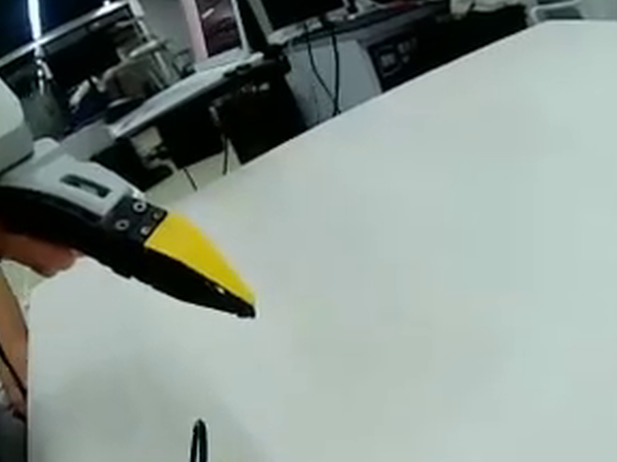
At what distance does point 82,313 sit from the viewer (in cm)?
36.5

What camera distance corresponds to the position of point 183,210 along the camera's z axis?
51.3 cm

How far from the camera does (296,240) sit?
0.356m

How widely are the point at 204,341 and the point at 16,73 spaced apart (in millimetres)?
4452

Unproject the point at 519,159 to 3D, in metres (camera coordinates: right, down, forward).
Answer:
(0.181, -0.062, 0.352)

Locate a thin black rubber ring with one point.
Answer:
(200, 450)

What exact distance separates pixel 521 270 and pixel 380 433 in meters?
0.125

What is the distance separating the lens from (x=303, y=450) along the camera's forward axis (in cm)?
18.1

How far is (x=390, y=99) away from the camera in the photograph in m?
0.636

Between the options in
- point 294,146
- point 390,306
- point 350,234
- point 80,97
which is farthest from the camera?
point 80,97

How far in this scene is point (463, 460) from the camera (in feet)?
0.501

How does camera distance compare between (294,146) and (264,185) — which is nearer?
(264,185)

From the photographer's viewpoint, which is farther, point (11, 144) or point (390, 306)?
point (390, 306)

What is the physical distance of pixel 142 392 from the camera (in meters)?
0.246

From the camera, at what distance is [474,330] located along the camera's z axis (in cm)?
21.3

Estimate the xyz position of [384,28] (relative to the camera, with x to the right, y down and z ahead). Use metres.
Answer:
(0.362, -0.844, 1.777)

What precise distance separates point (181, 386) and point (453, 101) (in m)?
0.471

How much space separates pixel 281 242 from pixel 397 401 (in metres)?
0.193
